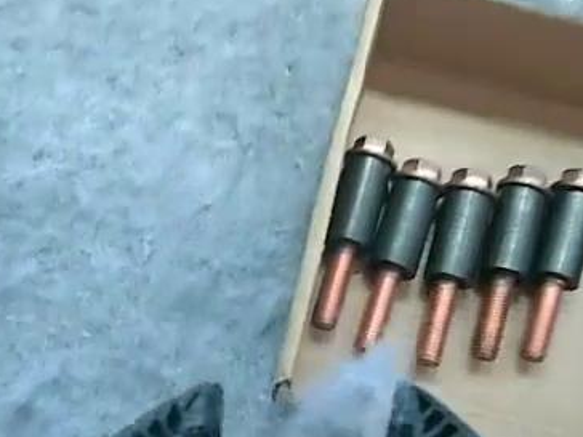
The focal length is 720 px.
camera-to-box at pixel (545,52) distance:
28.0 centimeters
viewer distance to the spot at pixel (205,140):
28.8 centimeters
camera-to-spot at pixel (452,386) distance:
25.7 centimeters
Euclidean the box at pixel (545,52)–the spot at pixel (452,386):
13.1 centimeters
the spot at pixel (410,231) depth:
26.1 centimeters
